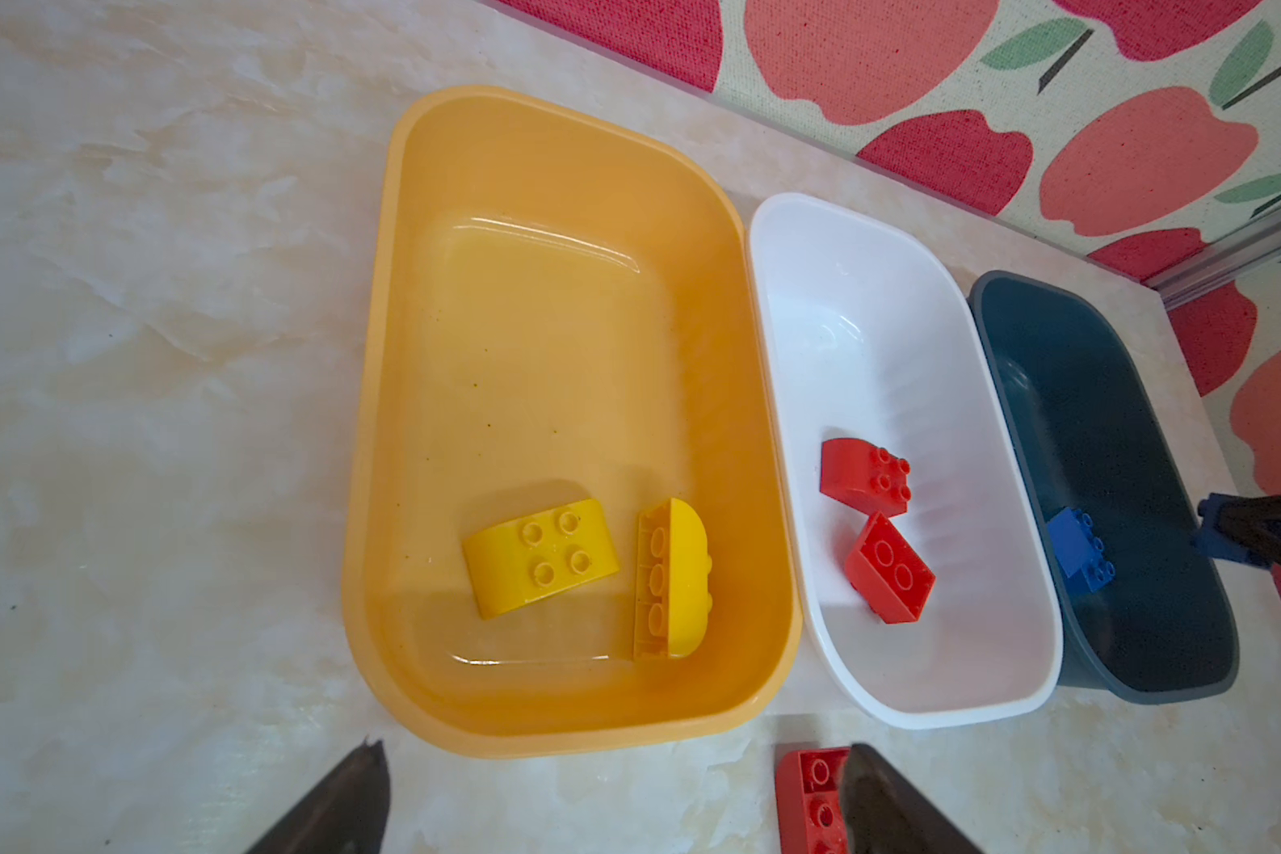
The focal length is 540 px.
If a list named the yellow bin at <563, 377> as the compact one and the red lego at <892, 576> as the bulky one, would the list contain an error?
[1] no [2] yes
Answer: [2]
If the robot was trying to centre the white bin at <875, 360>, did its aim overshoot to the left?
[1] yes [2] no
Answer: [1]
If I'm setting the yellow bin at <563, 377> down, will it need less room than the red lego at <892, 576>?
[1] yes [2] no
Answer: [2]
